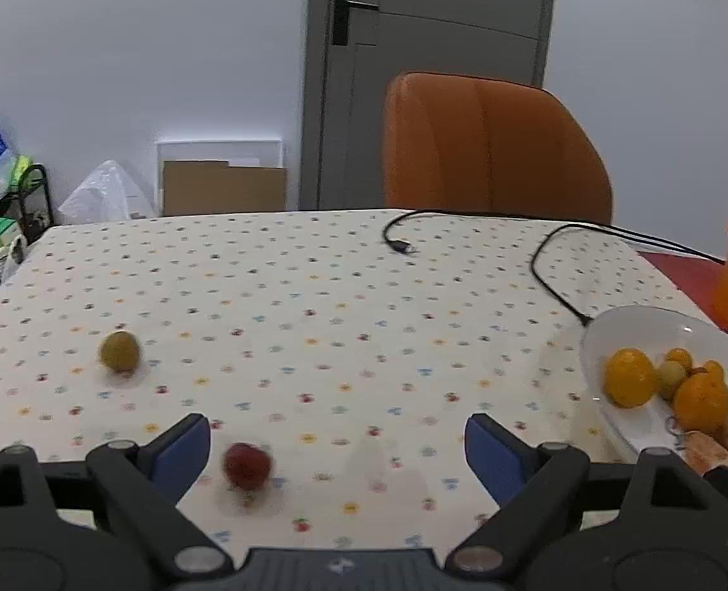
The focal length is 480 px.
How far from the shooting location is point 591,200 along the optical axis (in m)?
0.756

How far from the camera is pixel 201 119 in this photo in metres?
1.532

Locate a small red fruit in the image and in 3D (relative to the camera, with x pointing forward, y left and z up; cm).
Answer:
[248,466], at (21.0, 5.4, -8.1)

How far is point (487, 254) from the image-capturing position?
475mm

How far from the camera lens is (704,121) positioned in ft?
2.876

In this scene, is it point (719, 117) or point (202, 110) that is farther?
point (202, 110)

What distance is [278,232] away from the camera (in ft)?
1.560

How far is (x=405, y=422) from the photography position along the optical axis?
0.885 ft

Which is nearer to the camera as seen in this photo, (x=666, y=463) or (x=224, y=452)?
(x=666, y=463)

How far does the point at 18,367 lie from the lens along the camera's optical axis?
10.46 inches

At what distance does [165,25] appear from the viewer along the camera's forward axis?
1.336 metres

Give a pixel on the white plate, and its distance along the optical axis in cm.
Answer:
(632, 323), 32.5 cm

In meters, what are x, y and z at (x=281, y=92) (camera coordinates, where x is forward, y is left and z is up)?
(1.537, 0.279, 0.708)

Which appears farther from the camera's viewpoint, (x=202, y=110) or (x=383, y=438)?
(x=202, y=110)

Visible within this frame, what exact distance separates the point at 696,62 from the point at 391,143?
3.032 ft

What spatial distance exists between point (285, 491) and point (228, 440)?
0.151 ft

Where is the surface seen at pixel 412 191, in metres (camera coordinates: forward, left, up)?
(0.582, -0.061, 0.129)

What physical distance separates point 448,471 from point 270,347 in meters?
0.146

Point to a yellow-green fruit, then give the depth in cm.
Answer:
[119,351], 27.2 cm

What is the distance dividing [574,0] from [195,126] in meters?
1.428

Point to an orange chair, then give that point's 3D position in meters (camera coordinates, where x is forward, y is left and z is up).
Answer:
[492,150], at (0.725, -0.209, 0.233)
